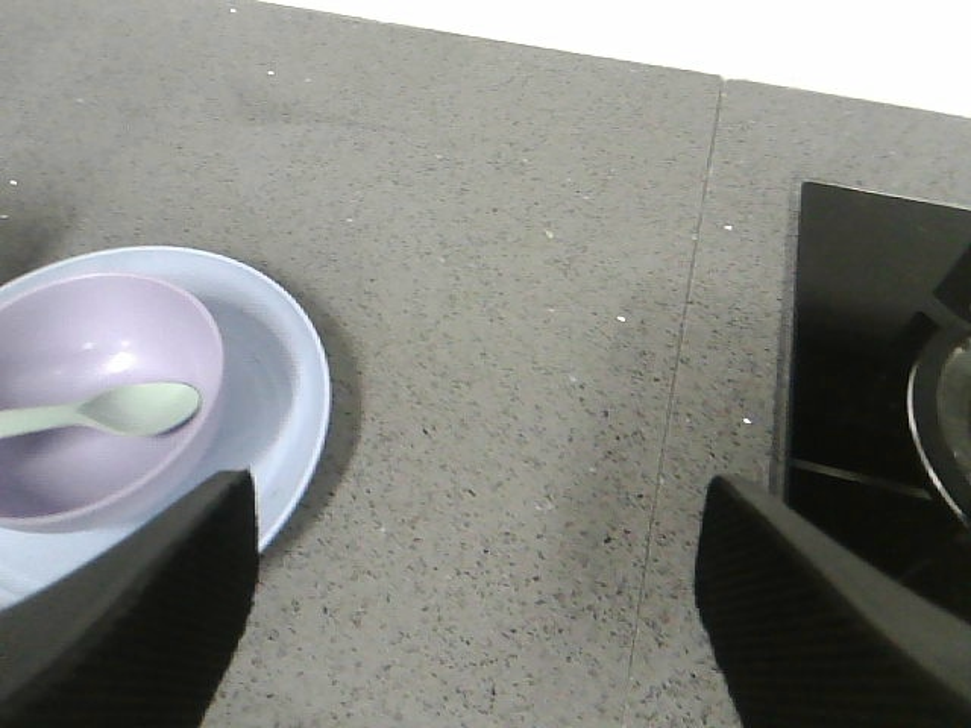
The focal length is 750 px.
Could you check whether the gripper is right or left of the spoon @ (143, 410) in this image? right
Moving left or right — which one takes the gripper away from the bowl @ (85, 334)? right
